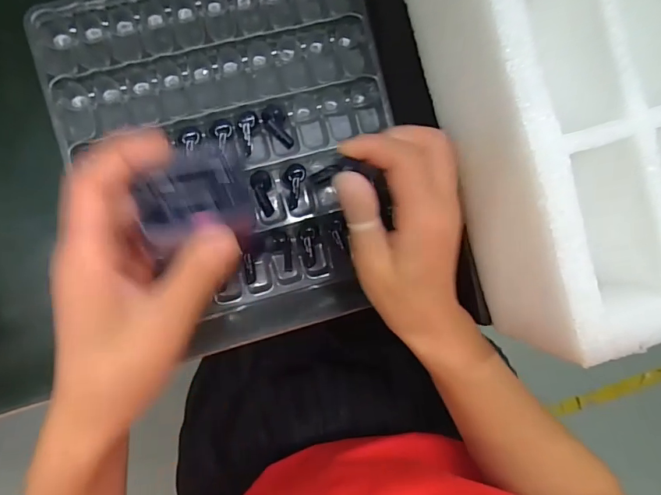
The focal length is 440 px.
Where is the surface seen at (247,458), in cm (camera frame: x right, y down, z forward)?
(-7.9, 19.9, 41.4)

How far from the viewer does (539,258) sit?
0.785 ft

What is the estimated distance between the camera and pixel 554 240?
0.227 metres

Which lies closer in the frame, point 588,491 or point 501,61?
point 501,61

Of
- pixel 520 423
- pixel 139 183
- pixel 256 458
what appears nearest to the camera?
pixel 139 183

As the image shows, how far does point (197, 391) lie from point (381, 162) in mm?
354

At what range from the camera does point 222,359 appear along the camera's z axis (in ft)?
1.573

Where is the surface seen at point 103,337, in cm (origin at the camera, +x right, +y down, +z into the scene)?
(-10.6, 4.2, 20.2)

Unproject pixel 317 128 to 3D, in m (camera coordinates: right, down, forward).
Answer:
(-0.011, -0.095, 0.355)

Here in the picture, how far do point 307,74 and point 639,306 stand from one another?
0.912 ft

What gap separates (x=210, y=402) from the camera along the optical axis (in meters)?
0.461

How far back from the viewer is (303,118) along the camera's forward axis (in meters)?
0.365

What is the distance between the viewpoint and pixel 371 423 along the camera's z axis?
0.415 m

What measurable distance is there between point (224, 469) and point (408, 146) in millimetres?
347

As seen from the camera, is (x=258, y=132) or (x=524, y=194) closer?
(x=524, y=194)

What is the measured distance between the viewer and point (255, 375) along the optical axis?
452mm

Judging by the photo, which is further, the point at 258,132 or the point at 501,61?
the point at 258,132

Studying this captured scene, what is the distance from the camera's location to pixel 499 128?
238 millimetres

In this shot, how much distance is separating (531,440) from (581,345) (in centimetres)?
12.1

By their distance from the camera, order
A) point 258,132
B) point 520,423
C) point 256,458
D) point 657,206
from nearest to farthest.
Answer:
point 657,206, point 520,423, point 258,132, point 256,458

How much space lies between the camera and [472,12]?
23.0cm

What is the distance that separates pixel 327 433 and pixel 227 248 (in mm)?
251
